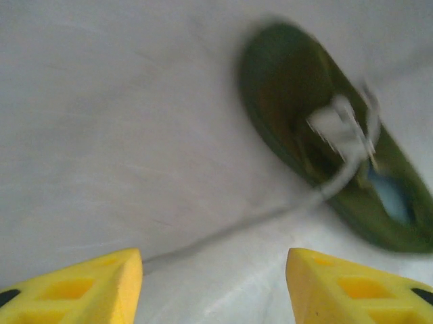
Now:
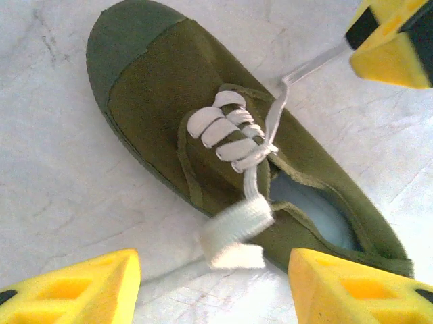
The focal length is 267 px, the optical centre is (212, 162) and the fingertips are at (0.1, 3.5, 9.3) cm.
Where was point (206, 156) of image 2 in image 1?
[320, 145]
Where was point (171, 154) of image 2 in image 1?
[290, 136]
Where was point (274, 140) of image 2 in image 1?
[375, 146]
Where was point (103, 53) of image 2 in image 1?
[255, 59]
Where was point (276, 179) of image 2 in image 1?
[365, 169]
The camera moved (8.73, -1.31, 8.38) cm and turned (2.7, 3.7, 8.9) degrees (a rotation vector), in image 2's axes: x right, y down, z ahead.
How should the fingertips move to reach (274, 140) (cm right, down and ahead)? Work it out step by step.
Same point in image 1: (375, 146)
Lens distortion: small
With the camera's turn undone = (375, 146) rotated by (-2.7, -3.7, -8.9) degrees = (348, 136)
Parallax in x = 348 − 274 = 74 px
Pixels from centre = 348 − 212 = 136 px
Depth = (focal length × move right − pixels from centre × move ahead) ÷ parallax = (267 × 8.73 − 136 × 8.38) ÷ 74 = (2330.91 − 1139.68) ÷ 74 = 1191.23 ÷ 74 = 16.1 cm
Right of the camera = (x − centre x) × depth ÷ focal length = (274 − 212) × 16.1 ÷ 267 = 3.7 cm
Down from the camera = (y − centre y) × depth ÷ focal length = (140 − 162) × 16.1 ÷ 267 = -1.3 cm
Offset = (right, down, depth) − fingertips = (3.7, -1.3, 16.1) − (0.1, 3.5, 9.3) = (3.6, -4.8, 6.8) cm
Between the fingers? no
